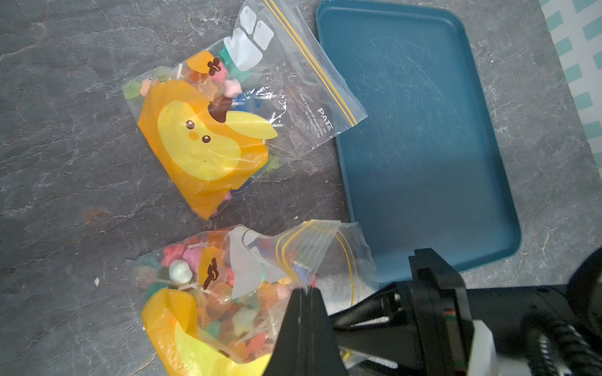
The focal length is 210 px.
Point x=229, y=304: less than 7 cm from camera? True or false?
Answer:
False.
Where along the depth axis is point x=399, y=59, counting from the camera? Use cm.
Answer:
About 32.6 cm.
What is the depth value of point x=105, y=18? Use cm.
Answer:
About 23.6 cm.
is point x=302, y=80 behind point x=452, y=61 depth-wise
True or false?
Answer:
False.
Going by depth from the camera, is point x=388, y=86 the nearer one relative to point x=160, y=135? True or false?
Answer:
False.
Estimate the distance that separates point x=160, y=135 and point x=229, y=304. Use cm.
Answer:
About 15.7 cm.
